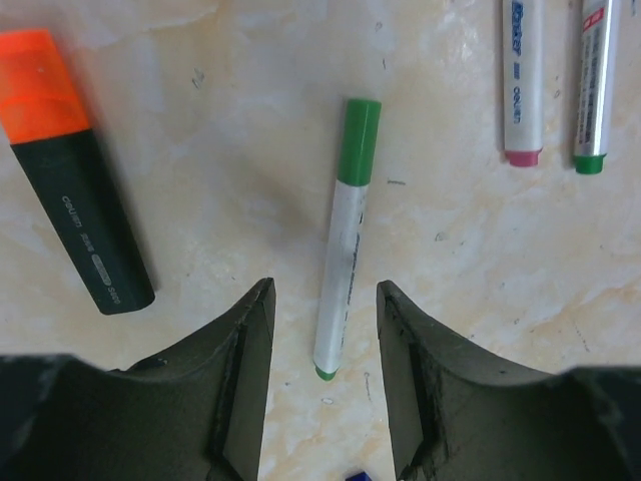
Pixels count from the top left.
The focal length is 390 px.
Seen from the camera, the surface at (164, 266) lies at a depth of 167 mm.
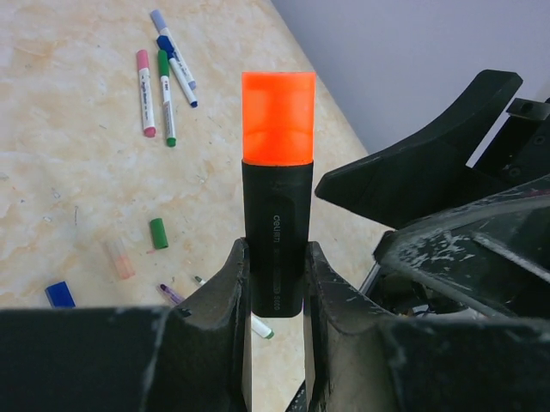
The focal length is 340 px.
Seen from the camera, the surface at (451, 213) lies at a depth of 117 mm.
